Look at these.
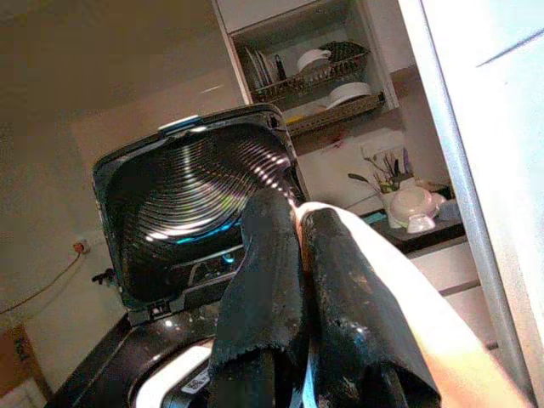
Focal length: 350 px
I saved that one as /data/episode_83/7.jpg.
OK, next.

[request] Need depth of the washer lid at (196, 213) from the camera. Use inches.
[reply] 29 inches
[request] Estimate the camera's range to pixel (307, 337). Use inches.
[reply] 2 inches
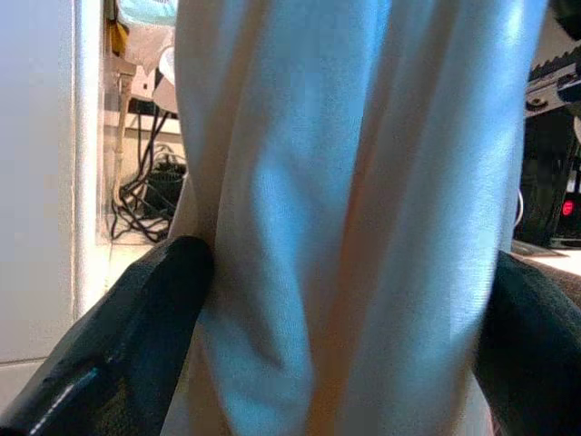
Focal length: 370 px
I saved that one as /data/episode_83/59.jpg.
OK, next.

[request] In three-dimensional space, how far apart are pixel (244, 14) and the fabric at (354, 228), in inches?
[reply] 2 inches
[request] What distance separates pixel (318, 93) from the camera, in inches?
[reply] 3 inches
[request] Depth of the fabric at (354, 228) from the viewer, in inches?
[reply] 3 inches
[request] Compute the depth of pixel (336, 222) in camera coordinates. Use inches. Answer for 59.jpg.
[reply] 3 inches
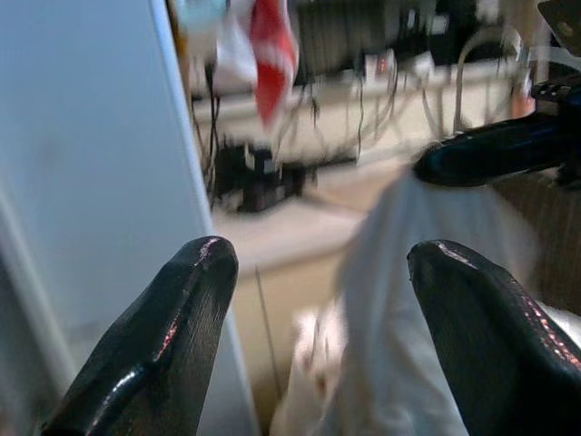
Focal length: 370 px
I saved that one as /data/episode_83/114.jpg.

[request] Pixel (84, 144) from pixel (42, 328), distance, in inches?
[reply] 6 inches
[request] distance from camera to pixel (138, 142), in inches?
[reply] 11 inches
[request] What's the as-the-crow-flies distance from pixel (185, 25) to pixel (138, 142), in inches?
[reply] 5 inches
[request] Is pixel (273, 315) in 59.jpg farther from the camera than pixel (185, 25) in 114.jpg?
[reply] no
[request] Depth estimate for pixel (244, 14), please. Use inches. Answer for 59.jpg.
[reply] 3 inches
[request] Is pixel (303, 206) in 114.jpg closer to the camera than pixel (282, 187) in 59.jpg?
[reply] no
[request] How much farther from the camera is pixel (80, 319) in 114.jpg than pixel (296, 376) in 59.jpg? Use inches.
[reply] 9 inches
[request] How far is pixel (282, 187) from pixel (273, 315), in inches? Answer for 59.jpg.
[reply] 1 inch
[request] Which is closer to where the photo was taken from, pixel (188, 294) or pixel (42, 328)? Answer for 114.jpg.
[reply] pixel (188, 294)
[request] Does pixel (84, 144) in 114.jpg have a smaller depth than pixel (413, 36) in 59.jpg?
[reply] no
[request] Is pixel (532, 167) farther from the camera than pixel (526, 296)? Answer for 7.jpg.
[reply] no
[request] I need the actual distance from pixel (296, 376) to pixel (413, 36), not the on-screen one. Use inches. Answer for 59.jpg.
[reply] 3 inches
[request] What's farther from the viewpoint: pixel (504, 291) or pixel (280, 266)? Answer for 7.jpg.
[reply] pixel (504, 291)
